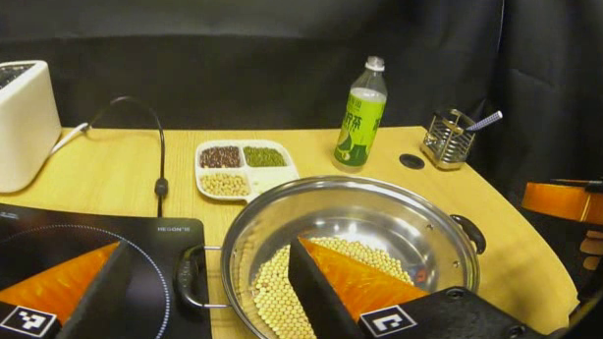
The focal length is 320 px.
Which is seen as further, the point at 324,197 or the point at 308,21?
the point at 308,21

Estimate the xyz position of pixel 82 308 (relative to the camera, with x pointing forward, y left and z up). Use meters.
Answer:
(0.077, 0.066, -0.058)

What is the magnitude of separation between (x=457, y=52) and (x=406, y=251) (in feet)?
2.534

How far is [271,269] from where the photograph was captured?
301 millimetres

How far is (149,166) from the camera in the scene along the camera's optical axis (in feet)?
1.540

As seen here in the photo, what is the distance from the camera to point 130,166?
455mm

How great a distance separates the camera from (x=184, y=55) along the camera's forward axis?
0.569m

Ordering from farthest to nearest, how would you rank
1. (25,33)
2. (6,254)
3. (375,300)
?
(25,33) > (6,254) > (375,300)

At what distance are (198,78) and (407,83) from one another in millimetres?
562

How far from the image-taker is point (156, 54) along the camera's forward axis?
54.6 cm

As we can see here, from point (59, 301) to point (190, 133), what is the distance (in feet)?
1.816

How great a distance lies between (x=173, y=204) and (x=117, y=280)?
30.6 cm

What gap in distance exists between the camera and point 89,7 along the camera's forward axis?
1.422 ft

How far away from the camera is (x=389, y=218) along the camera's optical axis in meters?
0.386

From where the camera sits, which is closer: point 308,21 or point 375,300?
point 375,300

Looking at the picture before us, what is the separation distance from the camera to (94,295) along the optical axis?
0.287 feet

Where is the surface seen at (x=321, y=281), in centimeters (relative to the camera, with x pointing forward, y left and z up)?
(12.0, -1.1, -5.1)
